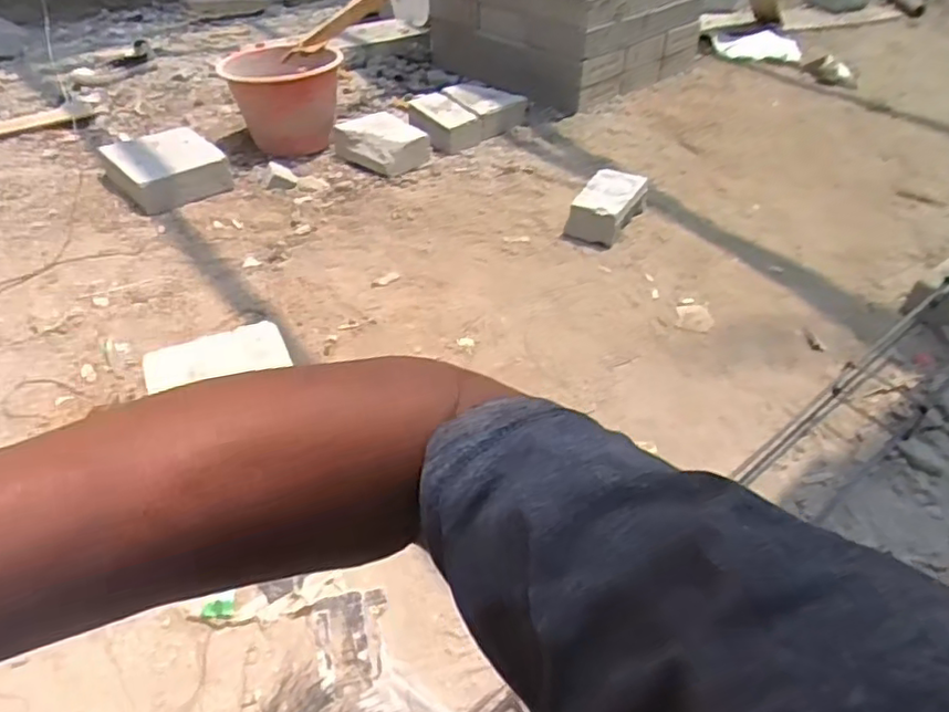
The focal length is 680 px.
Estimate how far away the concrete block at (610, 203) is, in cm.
145.7
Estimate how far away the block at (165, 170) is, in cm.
148.6
